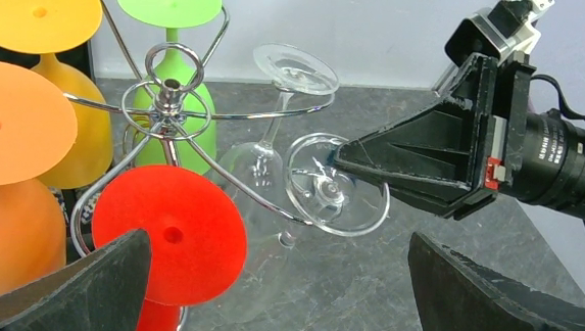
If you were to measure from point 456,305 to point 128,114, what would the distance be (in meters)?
0.221

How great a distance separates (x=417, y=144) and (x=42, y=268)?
0.846ft

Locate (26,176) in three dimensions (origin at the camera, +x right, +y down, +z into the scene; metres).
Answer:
(-0.122, 0.005, 0.199)

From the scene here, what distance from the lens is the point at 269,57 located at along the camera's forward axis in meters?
0.340

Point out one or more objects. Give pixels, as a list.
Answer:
- curled hook (292, 217)
- red glass (172, 235)

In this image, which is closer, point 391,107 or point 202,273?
point 202,273

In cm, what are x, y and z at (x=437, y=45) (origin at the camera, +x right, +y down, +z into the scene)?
(32.7, -27.0, 101.1)

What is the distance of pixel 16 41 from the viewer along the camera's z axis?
10.18 inches

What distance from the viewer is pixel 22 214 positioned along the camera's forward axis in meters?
0.260

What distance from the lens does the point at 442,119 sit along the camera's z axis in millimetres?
283

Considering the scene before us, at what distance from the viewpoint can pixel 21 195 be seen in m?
0.258

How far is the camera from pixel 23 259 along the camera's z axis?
270 mm

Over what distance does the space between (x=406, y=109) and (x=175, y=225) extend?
0.861m

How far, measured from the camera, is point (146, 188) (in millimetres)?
214

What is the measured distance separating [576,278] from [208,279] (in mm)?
889

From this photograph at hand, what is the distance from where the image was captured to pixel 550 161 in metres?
0.268

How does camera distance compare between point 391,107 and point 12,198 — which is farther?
point 391,107

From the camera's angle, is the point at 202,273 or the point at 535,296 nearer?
the point at 535,296
